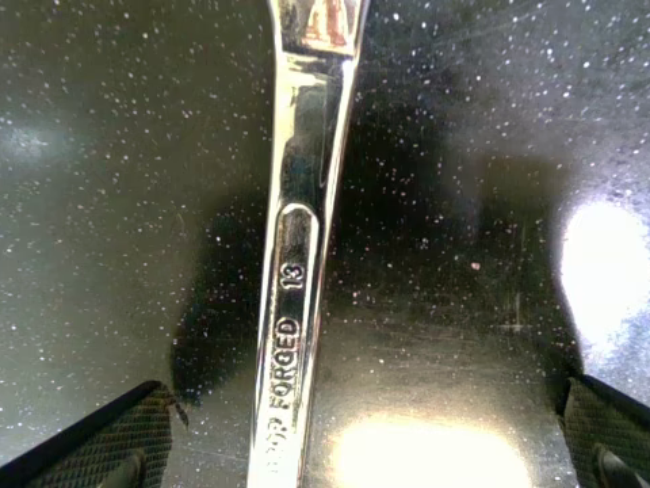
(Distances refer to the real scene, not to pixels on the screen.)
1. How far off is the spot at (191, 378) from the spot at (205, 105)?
Around 6 cm, point to point.
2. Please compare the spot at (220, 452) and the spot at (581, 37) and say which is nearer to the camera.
The spot at (581, 37) sits closer.
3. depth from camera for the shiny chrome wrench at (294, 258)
About 9 cm.
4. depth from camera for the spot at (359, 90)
Somewhere near 8 cm.
